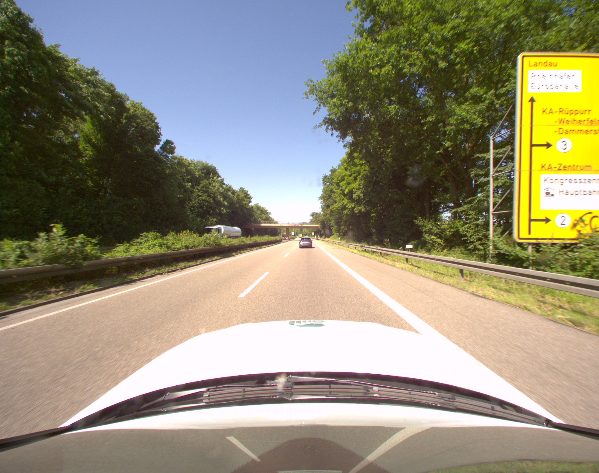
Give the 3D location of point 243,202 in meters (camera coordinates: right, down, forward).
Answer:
(-20.94, -11.05, 77.58)

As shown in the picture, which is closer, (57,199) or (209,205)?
(57,199)

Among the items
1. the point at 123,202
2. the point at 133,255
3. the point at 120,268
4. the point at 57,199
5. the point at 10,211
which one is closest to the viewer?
the point at 120,268

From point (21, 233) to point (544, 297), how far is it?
31.5m

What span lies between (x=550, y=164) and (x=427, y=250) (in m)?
8.76

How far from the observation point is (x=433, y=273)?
331 inches

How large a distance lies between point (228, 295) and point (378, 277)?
17.0 feet

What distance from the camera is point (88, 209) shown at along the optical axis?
25.4 meters

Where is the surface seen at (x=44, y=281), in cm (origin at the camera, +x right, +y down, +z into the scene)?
(-705, 126, 610)

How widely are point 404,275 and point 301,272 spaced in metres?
4.11

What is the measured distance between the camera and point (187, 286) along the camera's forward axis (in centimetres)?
712

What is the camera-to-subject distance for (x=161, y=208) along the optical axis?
126 ft

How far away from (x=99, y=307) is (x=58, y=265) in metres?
2.57

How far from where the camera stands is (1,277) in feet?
16.6

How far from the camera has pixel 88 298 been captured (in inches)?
229

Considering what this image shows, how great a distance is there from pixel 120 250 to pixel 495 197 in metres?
15.5

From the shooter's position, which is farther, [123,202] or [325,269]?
[123,202]

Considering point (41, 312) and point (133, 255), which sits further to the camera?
point (133, 255)

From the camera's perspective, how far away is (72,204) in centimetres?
2282

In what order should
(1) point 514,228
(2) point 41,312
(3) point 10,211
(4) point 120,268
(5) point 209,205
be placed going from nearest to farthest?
(2) point 41,312 → (1) point 514,228 → (4) point 120,268 → (3) point 10,211 → (5) point 209,205

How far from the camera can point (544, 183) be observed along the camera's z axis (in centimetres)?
631

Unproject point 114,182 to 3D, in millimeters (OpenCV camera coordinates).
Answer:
(-26973, -7342, 31875)

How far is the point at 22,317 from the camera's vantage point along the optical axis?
4446 millimetres
